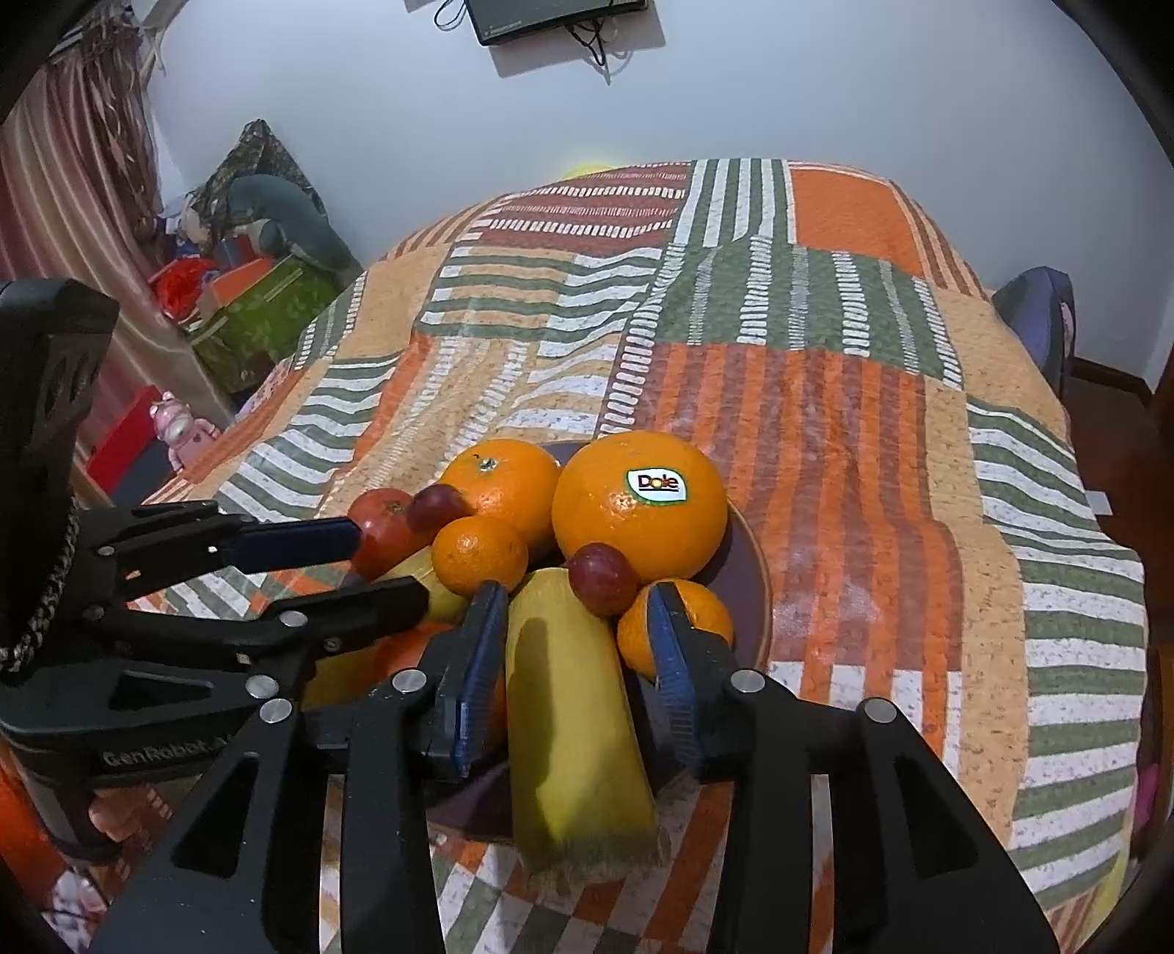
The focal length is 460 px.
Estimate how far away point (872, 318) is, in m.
0.223
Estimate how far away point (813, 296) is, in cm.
24.6
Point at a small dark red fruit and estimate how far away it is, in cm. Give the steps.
Location: (605, 584)
Endpoints: (580, 547), (625, 609)
Size in the image = sqrt((625 - 580)^2 + (609 - 547)^2) = 77 px
True size ≈ 2.4 cm
Depth = focal length * true size / size in the image = 460 * 2.4 / 77 = 14.3 cm
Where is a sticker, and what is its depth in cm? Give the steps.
Location: (658, 485)
Endpoints: (629, 486), (686, 486)
Size in the image = 686 - 629 = 57 px
True size ≈ 1.9 cm
Depth = focal length * true size / size in the image = 460 * 1.9 / 57 = 15.3 cm
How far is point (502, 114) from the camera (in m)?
0.858
